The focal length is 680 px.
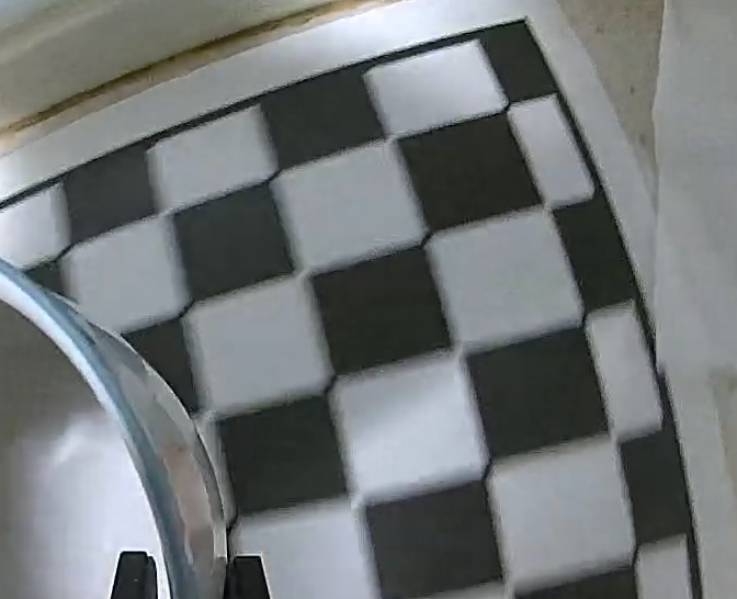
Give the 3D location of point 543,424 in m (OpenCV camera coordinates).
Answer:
(0.055, 0.036, 0.199)

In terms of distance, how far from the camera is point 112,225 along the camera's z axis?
0.754ft

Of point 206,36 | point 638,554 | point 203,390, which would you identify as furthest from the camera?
point 206,36

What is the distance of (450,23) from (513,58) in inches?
1.02

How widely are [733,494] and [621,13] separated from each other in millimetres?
166

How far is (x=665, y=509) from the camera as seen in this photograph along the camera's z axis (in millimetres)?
189

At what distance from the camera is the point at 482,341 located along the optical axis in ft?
0.677

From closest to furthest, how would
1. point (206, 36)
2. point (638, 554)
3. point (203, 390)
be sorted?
point (638, 554) → point (203, 390) → point (206, 36)

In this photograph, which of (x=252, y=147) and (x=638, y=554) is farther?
(x=252, y=147)

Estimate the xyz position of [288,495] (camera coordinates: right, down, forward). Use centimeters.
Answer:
(-2.4, 6.1, 20.4)

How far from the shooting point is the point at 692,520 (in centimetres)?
18.7

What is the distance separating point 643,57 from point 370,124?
0.344 feet

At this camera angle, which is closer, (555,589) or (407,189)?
(555,589)

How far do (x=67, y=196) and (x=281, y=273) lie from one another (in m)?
0.091

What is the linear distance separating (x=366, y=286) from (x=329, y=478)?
61mm

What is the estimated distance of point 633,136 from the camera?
0.213 metres

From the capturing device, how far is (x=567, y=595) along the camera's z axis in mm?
188

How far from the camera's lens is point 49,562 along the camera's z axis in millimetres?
126

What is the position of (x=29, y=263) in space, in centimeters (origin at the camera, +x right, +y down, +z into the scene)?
(-12.7, -1.6, 23.1)

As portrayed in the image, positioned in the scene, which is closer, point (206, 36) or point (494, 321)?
point (494, 321)

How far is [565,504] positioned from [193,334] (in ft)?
0.433

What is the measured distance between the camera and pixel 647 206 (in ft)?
0.682

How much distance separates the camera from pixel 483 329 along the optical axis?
20.7cm
